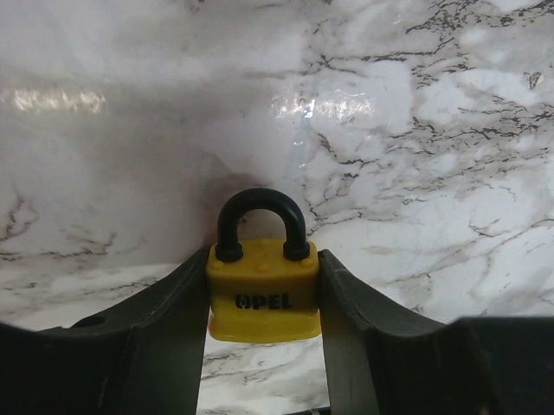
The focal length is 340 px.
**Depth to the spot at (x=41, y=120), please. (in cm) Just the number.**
10.2

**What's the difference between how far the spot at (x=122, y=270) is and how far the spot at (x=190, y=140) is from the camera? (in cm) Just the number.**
2.7

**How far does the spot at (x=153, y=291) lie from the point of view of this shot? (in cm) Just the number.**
9.4

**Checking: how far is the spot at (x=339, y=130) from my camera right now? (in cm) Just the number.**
13.0

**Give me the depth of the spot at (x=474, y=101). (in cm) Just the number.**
13.7

